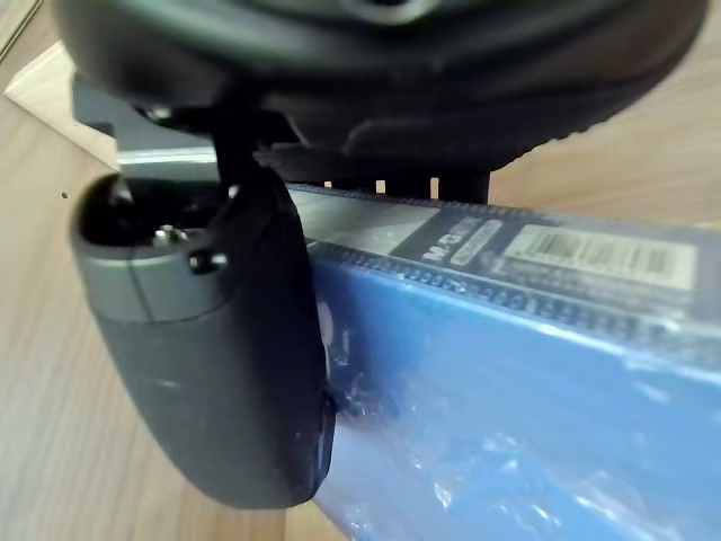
(1) which is deeper point <582, 364> or point <524, 485>
Reply in plain English.
Solution: Point <524, 485> sits farther back.
(2) Point <224, 472> to point <284, 443>, how far? Reply in plain English.
Solution: My estimate is 0.013 m.
(3) Camera-to-point <284, 443> range? Reply in plain English.
Solution: I'd estimate 0.062 m.
(4) Find the depth of point <123, 506>. Reply in plain English.
Solution: Roughly 0.219 m.
(5) Tell me the distance from the viewpoint to point <469, 490>. Reply in plain English.
Solution: About 0.086 m from the camera.
(6) Point <224, 472> is how far from the camera? Reply in plain English.
Solution: Looks like 0.063 m.
